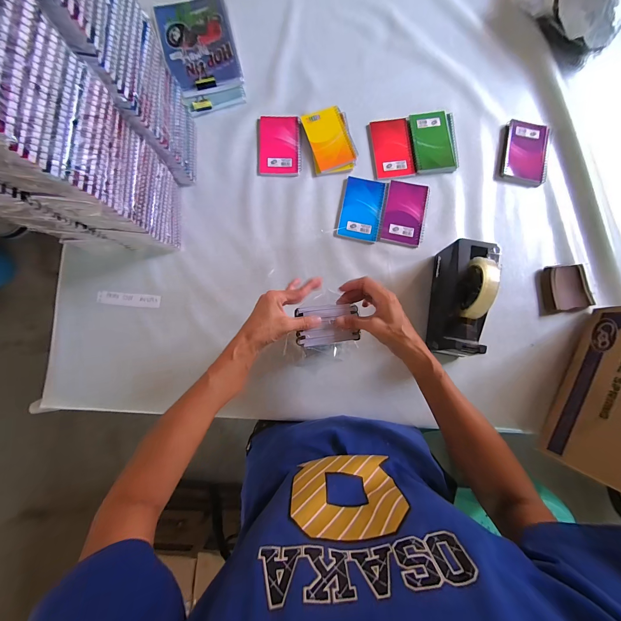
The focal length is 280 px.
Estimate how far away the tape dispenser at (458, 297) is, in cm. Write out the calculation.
Opposite edges: (470, 239), (457, 356)
Actual size ≈ 21.2 cm
Apparent size = √((470 − 457)² + (356 − 239)²) = 118 px
Depth = focal length × actual size ÷ apparent size = 280 × 21.2 ÷ 118 = 50.3 cm
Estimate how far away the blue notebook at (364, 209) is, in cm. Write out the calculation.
Opposite edges: (367, 179), (356, 240)
Actual size ≈ 12.8 cm
Apparent size = √((367 − 356)² + (240 − 179)²) = 62 px
Depth = focal length × actual size ÷ apparent size = 280 × 12.8 ÷ 62 = 57.8 cm
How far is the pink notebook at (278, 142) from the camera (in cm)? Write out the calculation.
Opposite edges: (278, 116), (278, 176)
Actual size ≈ 12.6 cm
Apparent size = 176 − 116 = 60 px
Depth = focal length × actual size ÷ apparent size = 280 × 12.6 ÷ 60 = 58.8 cm
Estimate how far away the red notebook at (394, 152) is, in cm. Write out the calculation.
Opposite edges: (386, 120), (395, 177)
Actual size ≈ 12.5 cm
Apparent size = √((395 − 386)² + (177 − 120)²) = 58 px
Depth = focal length × actual size ÷ apparent size = 280 × 12.5 ÷ 58 = 60.3 cm
